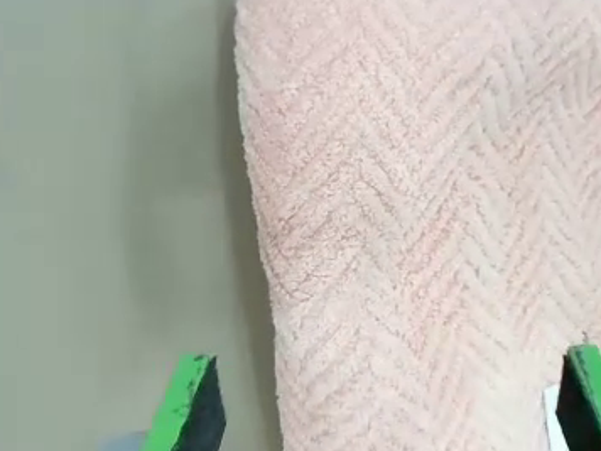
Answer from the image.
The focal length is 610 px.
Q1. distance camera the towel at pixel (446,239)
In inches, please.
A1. The camera is 9.3 inches from the towel at pixel (446,239).

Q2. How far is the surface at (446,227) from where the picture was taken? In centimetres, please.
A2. The camera is 23.4 centimetres from the surface at (446,227).

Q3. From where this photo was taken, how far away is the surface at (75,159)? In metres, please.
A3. The camera is 0.234 metres from the surface at (75,159).

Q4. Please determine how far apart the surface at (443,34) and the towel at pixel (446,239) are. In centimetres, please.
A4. Best guess: 7.9 centimetres.

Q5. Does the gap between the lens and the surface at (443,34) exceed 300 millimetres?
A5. No.

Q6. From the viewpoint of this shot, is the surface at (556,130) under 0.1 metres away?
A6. No.

